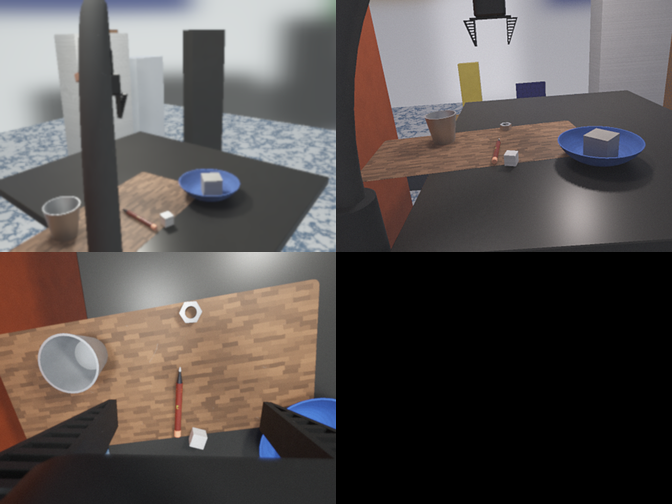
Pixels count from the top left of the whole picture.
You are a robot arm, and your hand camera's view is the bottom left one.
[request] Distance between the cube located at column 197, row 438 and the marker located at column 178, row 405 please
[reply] Measured in 3D, the distance from the cube located at column 197, row 438 to the marker located at column 178, row 405 is 75 millimetres.
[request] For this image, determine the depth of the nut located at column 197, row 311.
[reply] The camera's distance to the nut located at column 197, row 311 comes out to 333 millimetres.
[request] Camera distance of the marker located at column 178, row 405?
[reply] In camera coordinates, the marker located at column 178, row 405 has a depth of 389 millimetres.
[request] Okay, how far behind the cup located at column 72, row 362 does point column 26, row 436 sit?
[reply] The range offset of point column 26, row 436 beyond the cup located at column 72, row 362 is 72 millimetres.
